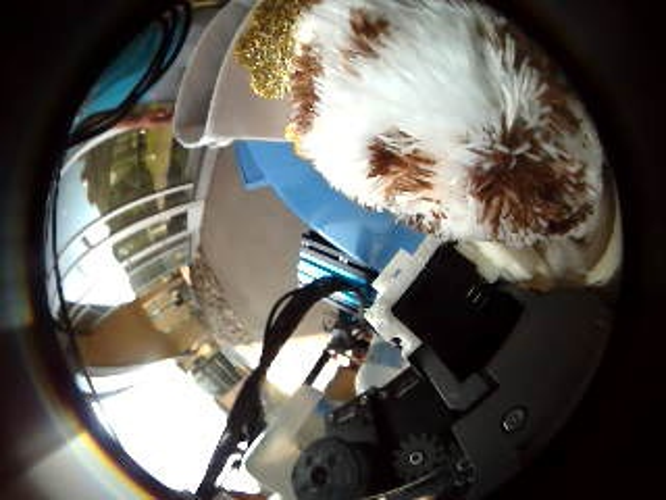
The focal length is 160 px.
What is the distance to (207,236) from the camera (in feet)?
8.775

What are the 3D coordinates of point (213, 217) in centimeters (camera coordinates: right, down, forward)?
(-196.9, -45.6, 220.1)

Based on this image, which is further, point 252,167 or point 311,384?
point 252,167

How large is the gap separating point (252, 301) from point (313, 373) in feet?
8.155

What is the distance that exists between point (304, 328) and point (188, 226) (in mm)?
2852

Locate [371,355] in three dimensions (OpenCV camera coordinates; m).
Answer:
(0.066, 0.186, 0.229)

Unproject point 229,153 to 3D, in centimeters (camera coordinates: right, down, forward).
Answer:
(-116.3, -104.6, 142.7)

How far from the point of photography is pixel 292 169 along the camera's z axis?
28.2 centimetres

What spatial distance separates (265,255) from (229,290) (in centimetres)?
226.5

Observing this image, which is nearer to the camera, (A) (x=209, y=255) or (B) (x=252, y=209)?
(B) (x=252, y=209)

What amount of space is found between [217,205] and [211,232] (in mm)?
817

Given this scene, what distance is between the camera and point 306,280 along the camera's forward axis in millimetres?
451

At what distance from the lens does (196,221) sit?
2427mm

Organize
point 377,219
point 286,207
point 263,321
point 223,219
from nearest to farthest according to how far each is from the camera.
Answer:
point 377,219
point 286,207
point 223,219
point 263,321

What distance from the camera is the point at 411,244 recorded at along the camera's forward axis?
0.230m

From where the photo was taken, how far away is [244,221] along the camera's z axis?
1.749 metres

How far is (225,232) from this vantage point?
2136 millimetres

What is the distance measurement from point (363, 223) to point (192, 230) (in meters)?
3.722

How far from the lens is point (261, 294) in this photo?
2.303 m

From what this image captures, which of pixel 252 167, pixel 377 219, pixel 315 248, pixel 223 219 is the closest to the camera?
pixel 377 219

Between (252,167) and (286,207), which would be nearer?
(252,167)

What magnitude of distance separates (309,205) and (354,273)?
7.21 inches

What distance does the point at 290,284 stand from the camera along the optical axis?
1.782m
